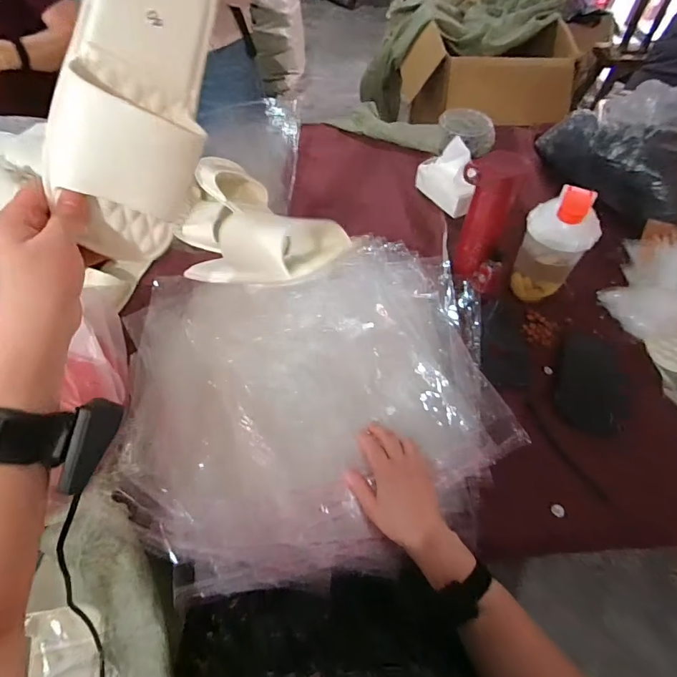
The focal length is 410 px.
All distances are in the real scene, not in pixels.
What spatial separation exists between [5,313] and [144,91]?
7.67 inches

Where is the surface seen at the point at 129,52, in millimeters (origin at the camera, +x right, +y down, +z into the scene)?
(-156, -212, 306)

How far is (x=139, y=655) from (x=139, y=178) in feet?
1.656

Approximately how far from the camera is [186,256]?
79.4 centimetres

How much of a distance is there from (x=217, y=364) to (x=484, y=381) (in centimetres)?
38.4

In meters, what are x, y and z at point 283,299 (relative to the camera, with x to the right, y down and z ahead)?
(-0.090, -0.064, 0.671)

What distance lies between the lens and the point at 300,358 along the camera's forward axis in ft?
1.992

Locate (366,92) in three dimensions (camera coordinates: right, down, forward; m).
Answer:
(0.155, -1.384, 2.318)

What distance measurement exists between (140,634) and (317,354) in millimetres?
392

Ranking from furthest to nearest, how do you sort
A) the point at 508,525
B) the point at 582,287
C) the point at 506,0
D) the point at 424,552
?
the point at 506,0 → the point at 582,287 → the point at 508,525 → the point at 424,552

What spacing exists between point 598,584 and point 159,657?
3.855ft

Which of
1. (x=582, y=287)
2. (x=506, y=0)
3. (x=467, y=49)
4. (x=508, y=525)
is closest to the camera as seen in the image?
(x=508, y=525)

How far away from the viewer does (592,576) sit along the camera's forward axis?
113.5cm

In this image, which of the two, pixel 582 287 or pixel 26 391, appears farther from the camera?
pixel 582 287

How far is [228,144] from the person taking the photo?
3.502 feet

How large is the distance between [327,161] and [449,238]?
0.387m

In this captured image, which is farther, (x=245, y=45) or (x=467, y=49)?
(x=467, y=49)

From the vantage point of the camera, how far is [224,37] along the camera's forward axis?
1017 mm

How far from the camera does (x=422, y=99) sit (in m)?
1.926

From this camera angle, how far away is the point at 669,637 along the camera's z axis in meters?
1.046

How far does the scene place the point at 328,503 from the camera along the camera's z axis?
504 mm

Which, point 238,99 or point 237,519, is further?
point 238,99

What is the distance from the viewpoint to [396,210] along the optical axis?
874 mm
